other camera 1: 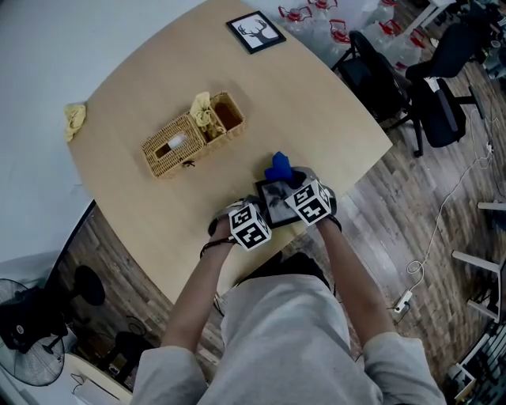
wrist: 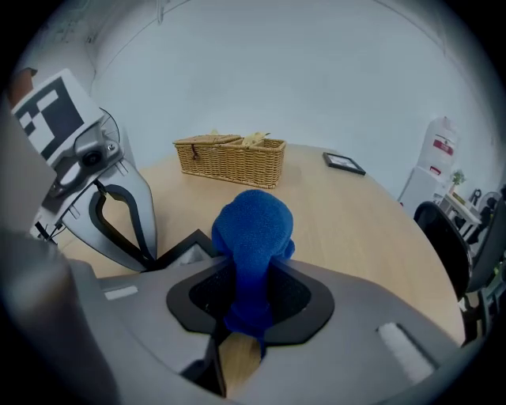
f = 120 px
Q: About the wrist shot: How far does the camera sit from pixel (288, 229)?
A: 9.8 cm
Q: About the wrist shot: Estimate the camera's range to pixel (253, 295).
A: 7.7 cm
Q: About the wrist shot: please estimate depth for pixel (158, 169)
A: 39.5 cm
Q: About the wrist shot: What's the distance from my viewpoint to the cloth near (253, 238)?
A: 9.1 cm
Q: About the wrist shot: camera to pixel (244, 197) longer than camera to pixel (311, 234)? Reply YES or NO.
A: NO
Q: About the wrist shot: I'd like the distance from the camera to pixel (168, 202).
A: 22.3 cm
